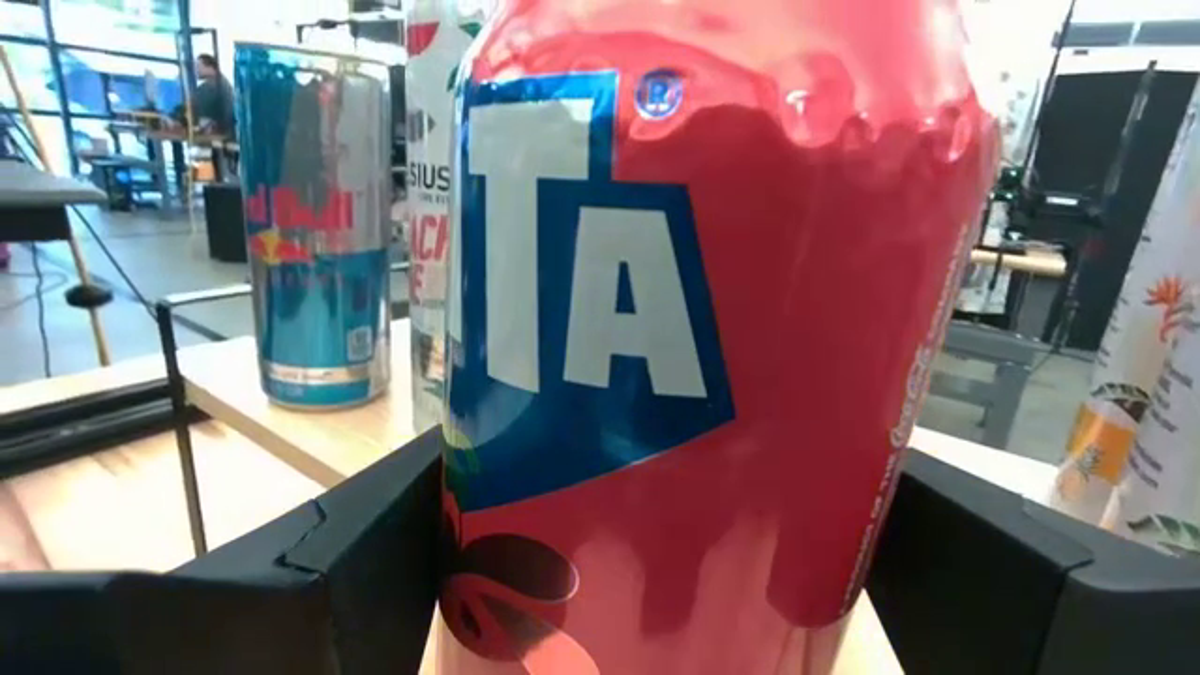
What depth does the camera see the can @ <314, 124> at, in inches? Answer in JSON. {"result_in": 8.2}
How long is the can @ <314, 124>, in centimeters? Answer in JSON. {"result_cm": 13.1}
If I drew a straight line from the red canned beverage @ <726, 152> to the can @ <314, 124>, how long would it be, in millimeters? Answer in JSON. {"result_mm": 198}
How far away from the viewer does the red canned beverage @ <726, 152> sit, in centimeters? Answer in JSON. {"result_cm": 5.2}
